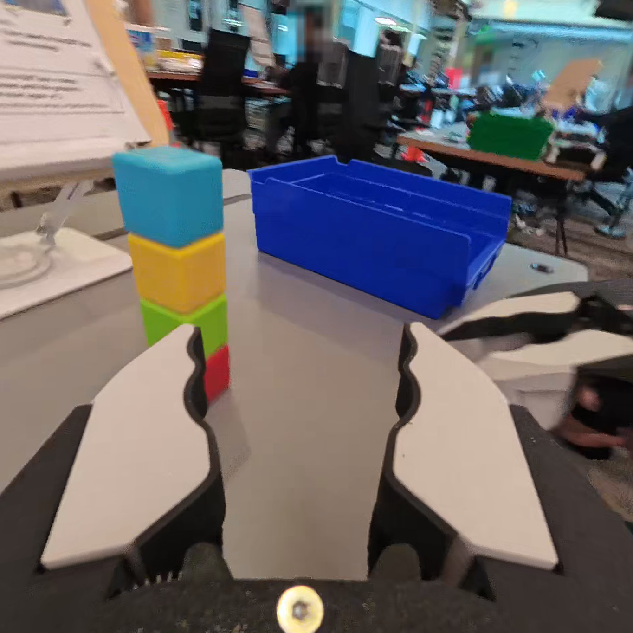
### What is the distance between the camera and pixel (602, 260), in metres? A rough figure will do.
2.87 m

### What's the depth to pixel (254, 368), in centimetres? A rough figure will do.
32 cm

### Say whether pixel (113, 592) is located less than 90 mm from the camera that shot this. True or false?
True

